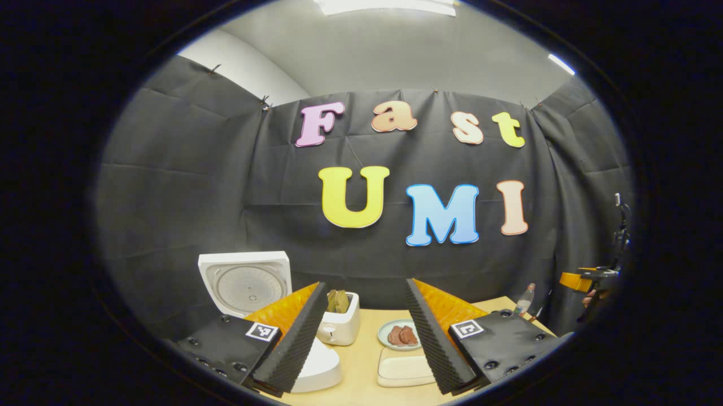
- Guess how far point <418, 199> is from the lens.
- Roughly 80.3 cm.
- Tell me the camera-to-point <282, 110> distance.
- Roughly 102.8 cm.
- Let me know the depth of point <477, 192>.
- Roughly 72.4 cm.
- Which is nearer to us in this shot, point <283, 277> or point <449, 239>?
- Point <283, 277>.
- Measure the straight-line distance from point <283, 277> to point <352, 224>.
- Roughly 47.1 cm.
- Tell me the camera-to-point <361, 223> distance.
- Roughly 85.2 cm.
